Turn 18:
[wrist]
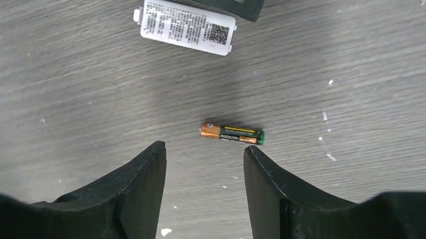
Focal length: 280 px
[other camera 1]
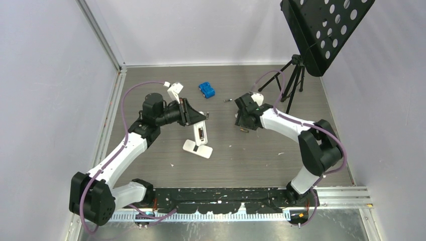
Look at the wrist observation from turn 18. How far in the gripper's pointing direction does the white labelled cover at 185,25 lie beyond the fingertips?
2.8 inches
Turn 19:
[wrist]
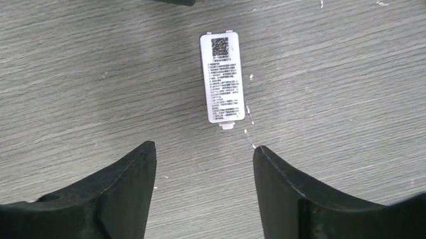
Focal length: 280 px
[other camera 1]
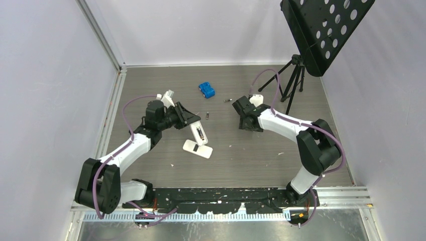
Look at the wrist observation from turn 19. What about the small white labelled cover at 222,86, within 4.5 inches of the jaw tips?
yes
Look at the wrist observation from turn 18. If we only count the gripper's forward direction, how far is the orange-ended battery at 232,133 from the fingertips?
1.0 inches
